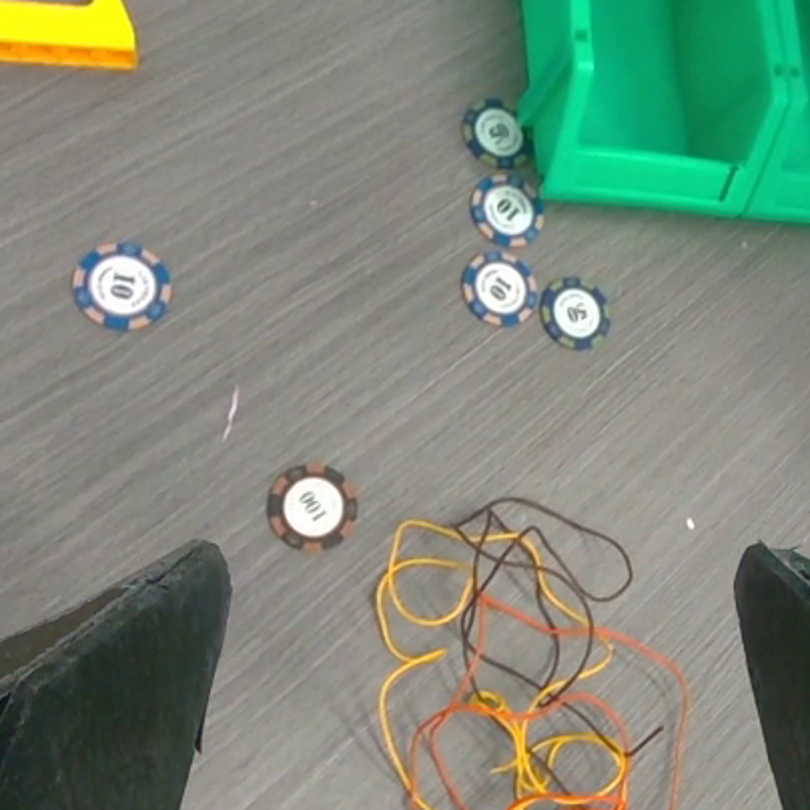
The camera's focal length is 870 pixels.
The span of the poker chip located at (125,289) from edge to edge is 40 mm.
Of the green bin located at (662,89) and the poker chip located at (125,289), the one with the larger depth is the green bin.
